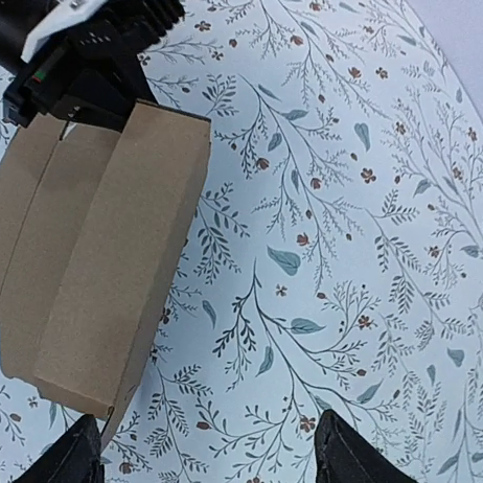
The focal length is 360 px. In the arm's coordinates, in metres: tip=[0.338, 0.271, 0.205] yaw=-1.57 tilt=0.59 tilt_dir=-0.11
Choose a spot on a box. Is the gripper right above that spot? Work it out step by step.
Box: pixel (93, 220)
Where the gripper would land: (189, 350)
Error right in the picture ≈ -0.054 m
Error up in the picture ≈ 0.084 m
Picture right, in the arm's axes = (cos(yaw), sin(yaw)) = (cos(-1.57), sin(-1.57)) = (0.001, -1.000)
Picture up, in the arm's axes = (-sin(yaw), cos(yaw)) = (1.000, 0.001)
Move = error right × picture right + error up × picture up = -0.054 × (0.001, -1.000) + 0.084 × (1.000, 0.001) = (0.084, 0.054) m
New position = tip + move = (0.338, 0.271) + (0.084, 0.054) = (0.422, 0.325) m
Distance to move = √(0.084² + 0.054²) = 0.100 m
Lined up (within 0.02 m)? 0.100 ≥ 0.02, so no
